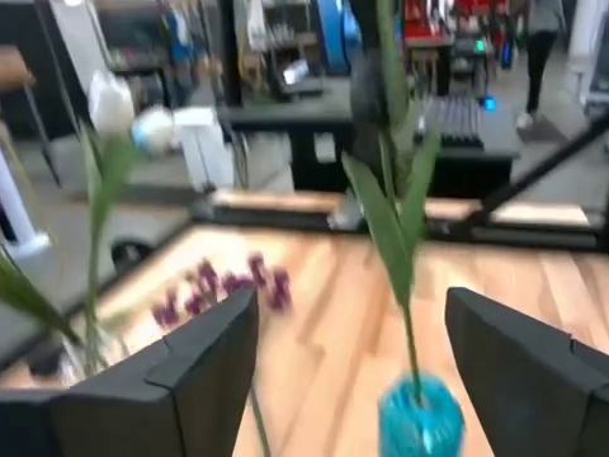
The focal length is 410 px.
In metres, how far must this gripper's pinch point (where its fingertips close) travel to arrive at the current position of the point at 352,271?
0.527

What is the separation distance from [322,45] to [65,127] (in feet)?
14.632

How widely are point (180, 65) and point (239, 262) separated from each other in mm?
4440

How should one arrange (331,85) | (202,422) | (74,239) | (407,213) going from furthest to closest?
(74,239)
(331,85)
(407,213)
(202,422)

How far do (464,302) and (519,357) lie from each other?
0.022 m

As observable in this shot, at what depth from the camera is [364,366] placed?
1.487 feet

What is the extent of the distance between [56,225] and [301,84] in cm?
260.3

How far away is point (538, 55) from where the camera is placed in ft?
12.501

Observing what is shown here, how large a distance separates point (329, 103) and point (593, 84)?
3.270 meters

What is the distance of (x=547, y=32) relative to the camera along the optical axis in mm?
3699

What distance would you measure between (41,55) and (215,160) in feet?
7.593

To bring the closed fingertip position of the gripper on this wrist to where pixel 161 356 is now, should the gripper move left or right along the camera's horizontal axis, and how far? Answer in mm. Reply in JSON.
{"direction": "left", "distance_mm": 37}

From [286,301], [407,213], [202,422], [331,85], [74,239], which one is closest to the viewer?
[202,422]

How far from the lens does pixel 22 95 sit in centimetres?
363.6

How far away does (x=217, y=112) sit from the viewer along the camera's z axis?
1157 millimetres

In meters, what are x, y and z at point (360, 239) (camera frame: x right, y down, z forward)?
(0.100, 0.019, 0.722)

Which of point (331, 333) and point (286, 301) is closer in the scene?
point (331, 333)

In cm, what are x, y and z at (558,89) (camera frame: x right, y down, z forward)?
(264.7, -144.4, 417.1)

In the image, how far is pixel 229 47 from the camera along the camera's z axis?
1114 mm

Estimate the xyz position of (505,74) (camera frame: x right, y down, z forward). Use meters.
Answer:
(2.236, -1.712, 4.485)

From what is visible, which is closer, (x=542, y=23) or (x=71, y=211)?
(x=71, y=211)

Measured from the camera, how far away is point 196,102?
15.532 feet

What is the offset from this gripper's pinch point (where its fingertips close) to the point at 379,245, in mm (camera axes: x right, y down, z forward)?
(30, -10, 127)

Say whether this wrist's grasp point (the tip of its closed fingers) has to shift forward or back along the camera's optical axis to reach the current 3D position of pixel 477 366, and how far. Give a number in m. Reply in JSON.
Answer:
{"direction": "back", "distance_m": 0.021}

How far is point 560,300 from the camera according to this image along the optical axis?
521 millimetres

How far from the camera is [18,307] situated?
337mm

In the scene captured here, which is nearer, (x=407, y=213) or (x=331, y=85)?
(x=407, y=213)
